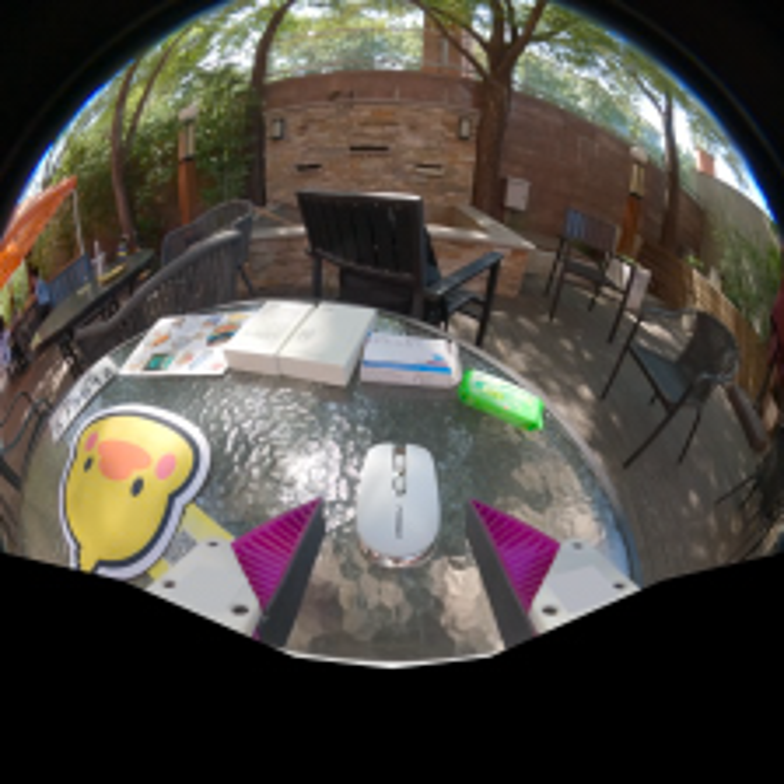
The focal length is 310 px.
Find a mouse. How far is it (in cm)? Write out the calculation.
Position in the image: (397, 505)
Edges: (358, 505), (439, 505)
Size in pixels = 439 − 358 = 81 px
Real size ≈ 5.5 cm
Depth = focal length × real size ÷ size in pixels = 310 × 5.5 ÷ 81 = 21.0 cm
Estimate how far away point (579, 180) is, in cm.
295.6
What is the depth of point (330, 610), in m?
0.157
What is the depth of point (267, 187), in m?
3.002
